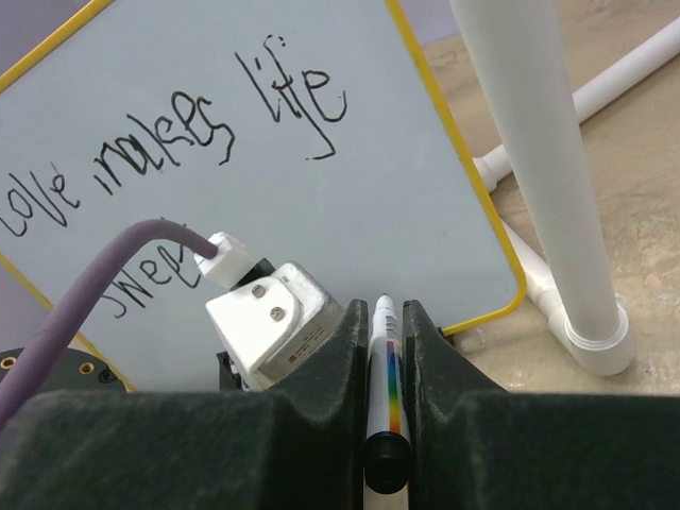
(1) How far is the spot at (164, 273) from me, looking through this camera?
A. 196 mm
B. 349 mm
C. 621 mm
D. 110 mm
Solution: B.
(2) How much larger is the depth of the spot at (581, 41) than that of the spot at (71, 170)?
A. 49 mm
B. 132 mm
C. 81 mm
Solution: B.
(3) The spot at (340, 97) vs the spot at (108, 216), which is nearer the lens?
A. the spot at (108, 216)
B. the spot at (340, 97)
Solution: B.
